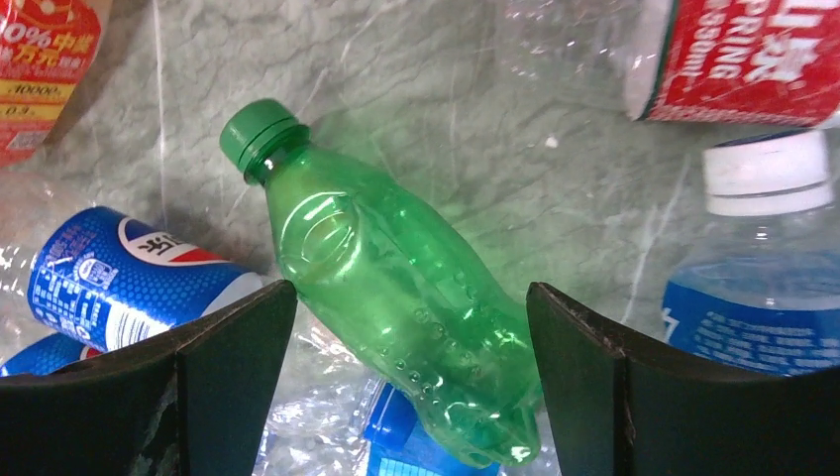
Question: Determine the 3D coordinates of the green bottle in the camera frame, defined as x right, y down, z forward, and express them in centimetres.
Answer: (-1.0, 1.7, 14.3)

